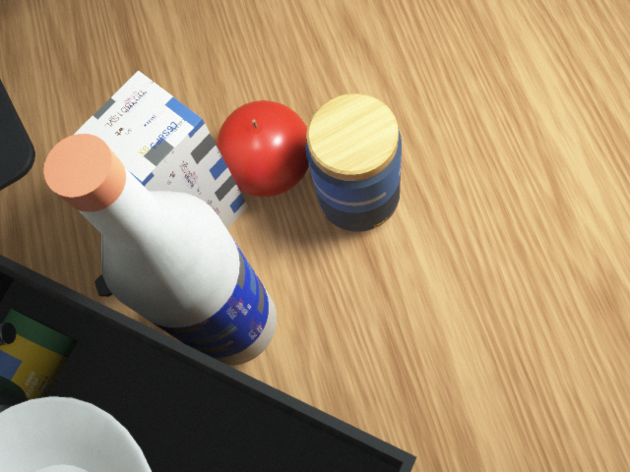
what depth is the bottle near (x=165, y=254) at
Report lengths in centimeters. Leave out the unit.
34.7
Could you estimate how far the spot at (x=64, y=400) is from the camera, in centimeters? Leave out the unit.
37.3
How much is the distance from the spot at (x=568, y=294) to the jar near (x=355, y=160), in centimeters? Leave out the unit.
21.5
